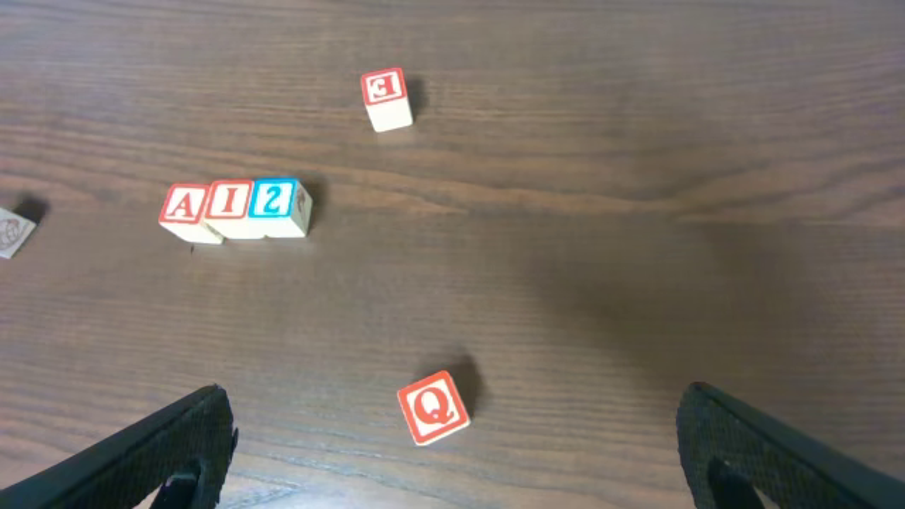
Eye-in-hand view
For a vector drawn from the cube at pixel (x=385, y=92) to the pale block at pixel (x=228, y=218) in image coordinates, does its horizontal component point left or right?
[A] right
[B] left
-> B
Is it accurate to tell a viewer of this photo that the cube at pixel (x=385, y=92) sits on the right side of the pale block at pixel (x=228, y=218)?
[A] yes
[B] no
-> A
